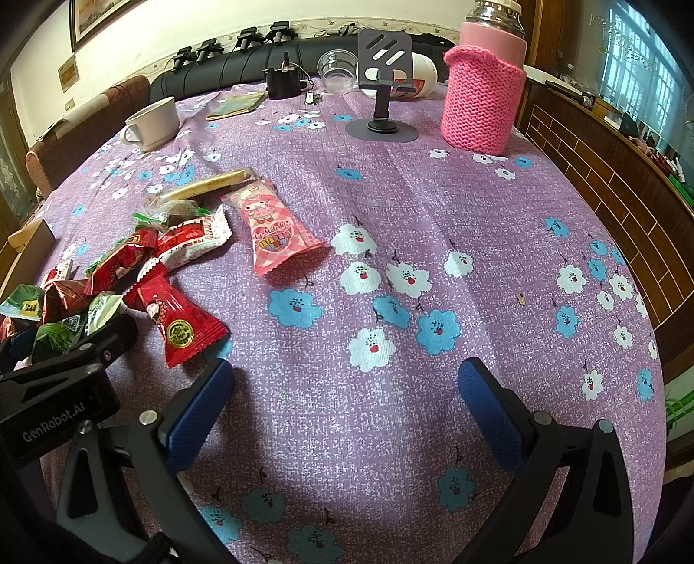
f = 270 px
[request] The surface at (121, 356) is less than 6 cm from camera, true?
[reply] nope
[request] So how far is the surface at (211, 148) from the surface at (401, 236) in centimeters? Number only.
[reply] 22.8
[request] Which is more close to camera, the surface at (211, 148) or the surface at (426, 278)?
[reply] surface at (426, 278)
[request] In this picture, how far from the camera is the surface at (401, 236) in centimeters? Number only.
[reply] 15.1
